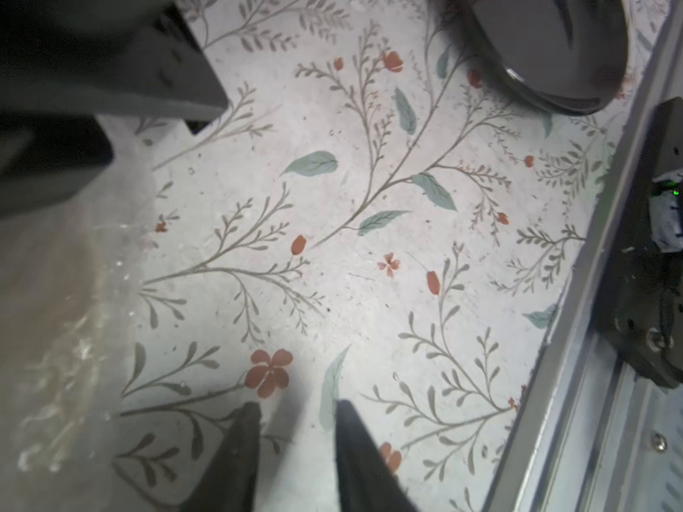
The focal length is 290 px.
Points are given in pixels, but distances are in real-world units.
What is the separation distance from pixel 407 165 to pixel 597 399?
0.17 meters

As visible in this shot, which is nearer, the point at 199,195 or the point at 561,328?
the point at 199,195

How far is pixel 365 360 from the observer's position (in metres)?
0.13

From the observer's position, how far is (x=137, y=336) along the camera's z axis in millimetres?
96

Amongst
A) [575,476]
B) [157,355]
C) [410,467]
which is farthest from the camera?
[575,476]

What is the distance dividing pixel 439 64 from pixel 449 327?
14.1 cm

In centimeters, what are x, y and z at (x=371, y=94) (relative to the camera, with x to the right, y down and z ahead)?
(1.4, -7.9, 15.2)

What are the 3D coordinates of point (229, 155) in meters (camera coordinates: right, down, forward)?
(-0.049, -0.040, 0.118)

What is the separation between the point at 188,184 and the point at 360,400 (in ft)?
0.36

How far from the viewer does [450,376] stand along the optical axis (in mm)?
147

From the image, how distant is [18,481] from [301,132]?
15.1 cm

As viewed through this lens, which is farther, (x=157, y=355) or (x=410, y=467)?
(x=410, y=467)

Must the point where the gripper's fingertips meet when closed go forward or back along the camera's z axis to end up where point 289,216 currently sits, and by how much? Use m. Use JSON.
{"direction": "forward", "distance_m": 0.029}

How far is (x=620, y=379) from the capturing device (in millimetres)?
196

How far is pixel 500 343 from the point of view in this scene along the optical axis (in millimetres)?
163

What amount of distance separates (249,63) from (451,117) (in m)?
0.11

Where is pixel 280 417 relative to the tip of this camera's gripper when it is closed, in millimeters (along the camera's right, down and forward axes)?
(-13, 9, 15)

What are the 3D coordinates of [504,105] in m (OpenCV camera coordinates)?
(0.100, -0.088, 0.191)

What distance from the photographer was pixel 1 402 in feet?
0.24

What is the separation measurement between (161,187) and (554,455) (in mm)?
229

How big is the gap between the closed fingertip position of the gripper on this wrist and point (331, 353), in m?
0.03

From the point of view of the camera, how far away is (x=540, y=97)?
187 mm

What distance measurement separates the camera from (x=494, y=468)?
0.497 ft

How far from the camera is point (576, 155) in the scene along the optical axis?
212 millimetres

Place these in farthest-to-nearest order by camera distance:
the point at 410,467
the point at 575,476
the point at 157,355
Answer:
the point at 575,476 → the point at 410,467 → the point at 157,355

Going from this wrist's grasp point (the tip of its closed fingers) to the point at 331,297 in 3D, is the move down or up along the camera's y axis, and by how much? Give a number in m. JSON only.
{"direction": "up", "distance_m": 0.032}

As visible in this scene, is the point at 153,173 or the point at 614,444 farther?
the point at 614,444
